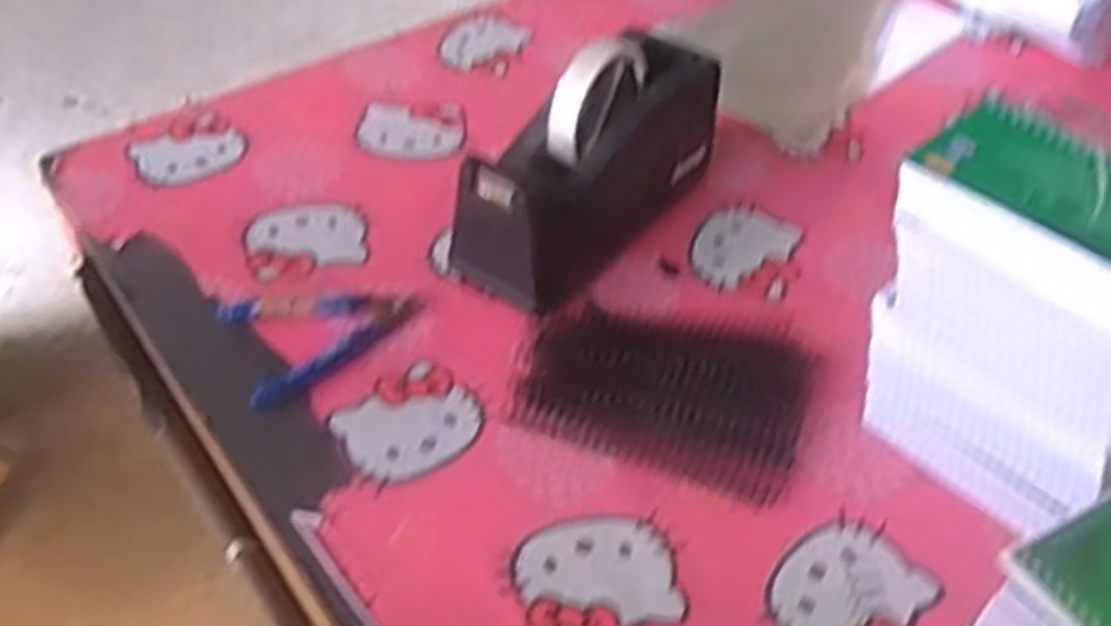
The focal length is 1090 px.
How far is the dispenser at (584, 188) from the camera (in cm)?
69.4
